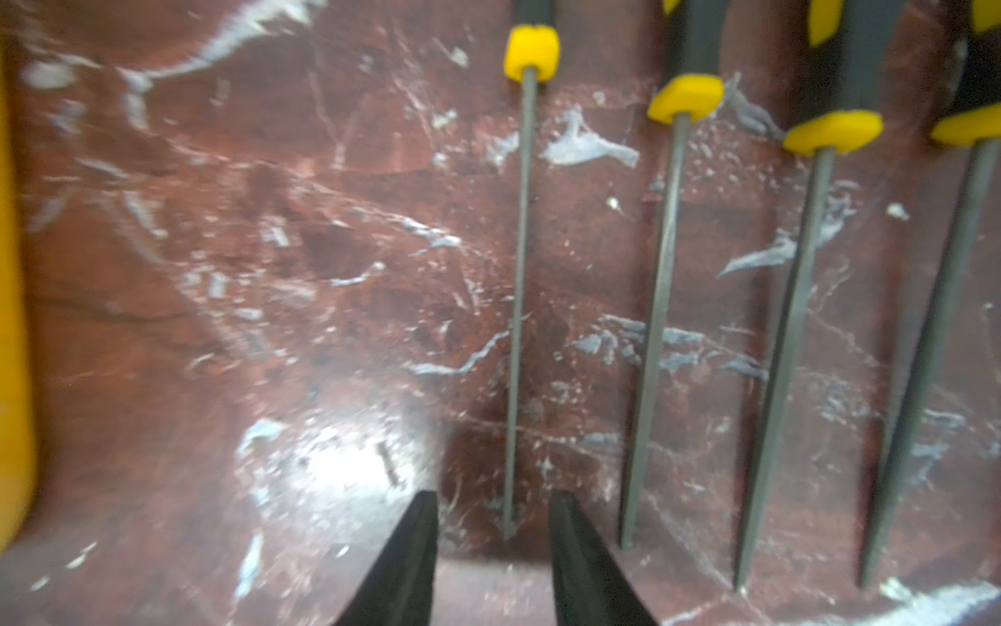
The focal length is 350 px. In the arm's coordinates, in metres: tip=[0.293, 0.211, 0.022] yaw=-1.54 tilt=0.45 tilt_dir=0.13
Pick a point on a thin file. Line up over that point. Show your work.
Thin file: at (518, 271)
Where the gripper would land: (495, 490)
Error right in the image ~ 0.005 m
Error up in the image ~ 0.060 m
Image right, in the arm's axes = (cos(yaw), sin(yaw)) = (cos(-1.54), sin(-1.54)) = (0.031, -1.000)
Image up, in the arm's axes = (-sin(yaw), cos(yaw)) = (1.000, 0.031)
Move = error right * image right + error up * image up = 0.005 * (0.031, -1.000) + 0.060 * (1.000, 0.031) = (0.060, -0.003) m
Goal = tip + move = (0.293, 0.211) + (0.060, -0.003) = (0.353, 0.208) m
Distance to move = sqrt(0.060**2 + (-0.003)**2) = 0.060 m
Lined up already (within 0.02 m)? 0.060 >= 0.02, so no
